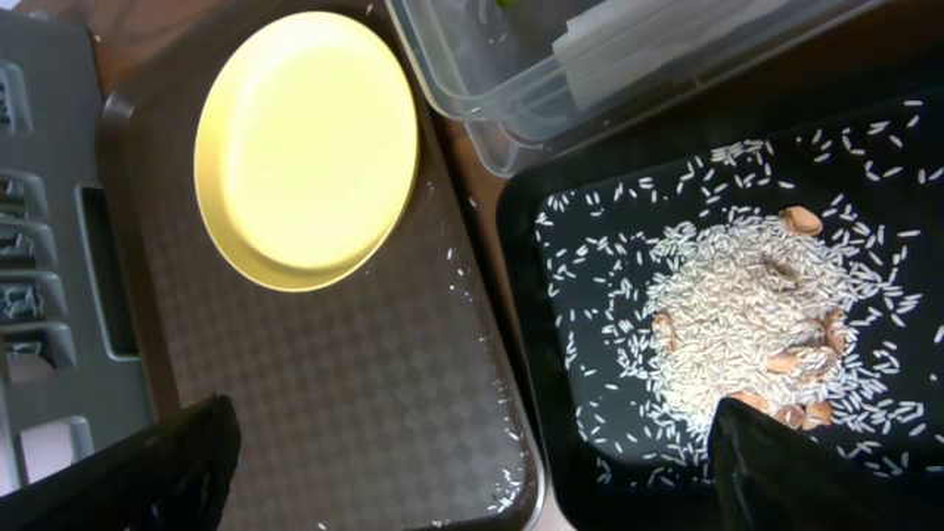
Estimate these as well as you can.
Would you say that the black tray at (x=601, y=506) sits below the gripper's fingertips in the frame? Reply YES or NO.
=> YES.
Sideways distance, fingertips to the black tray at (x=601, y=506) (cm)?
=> About 7.0 centimeters to the right.
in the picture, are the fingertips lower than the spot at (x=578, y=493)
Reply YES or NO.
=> NO.
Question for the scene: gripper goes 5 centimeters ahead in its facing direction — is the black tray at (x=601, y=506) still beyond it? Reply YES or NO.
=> YES.
